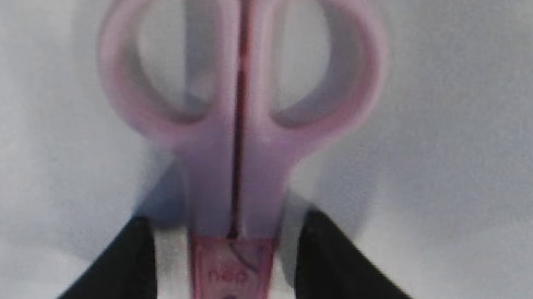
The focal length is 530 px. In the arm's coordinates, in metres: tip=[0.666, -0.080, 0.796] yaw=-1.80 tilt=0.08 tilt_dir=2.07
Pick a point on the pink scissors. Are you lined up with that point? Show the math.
Pink scissors: pixel (237, 153)
Where the gripper would land: (223, 231)
Offset right in the picture ≈ 0.003 m
Offset up in the picture ≈ 0.021 m
Picture right, in the arm's axes = (cos(yaw), sin(yaw)) = (cos(-1.80), sin(-1.80)) = (-0.227, -0.974)
Picture up, in the arm's axes = (-sin(yaw), cos(yaw)) = (0.974, -0.227)
Move = offset right * picture right + offset up * picture up = 0.003 * (-0.227, -0.974) + 0.021 * (0.974, -0.227) = (0.020, -0.008) m
Target = tip + move = (0.666, -0.080) + (0.020, -0.008) = (0.686, -0.088) m
Length of the move = sqrt(0.020^2 + (-0.008)^2) = 0.022 m
Lined up (within 0.02 m)? 0.022 >= 0.02, so no
